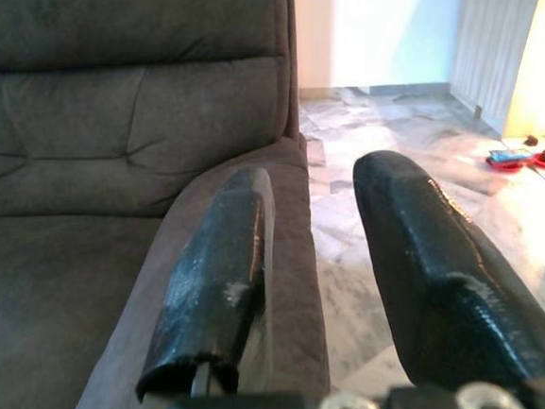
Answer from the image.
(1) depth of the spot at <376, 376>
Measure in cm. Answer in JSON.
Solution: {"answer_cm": 93.8}
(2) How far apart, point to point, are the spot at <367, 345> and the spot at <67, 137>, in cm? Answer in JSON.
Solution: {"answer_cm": 89.1}
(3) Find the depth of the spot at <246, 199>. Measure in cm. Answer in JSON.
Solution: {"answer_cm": 7.1}
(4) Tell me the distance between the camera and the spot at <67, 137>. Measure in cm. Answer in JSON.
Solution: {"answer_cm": 80.8}
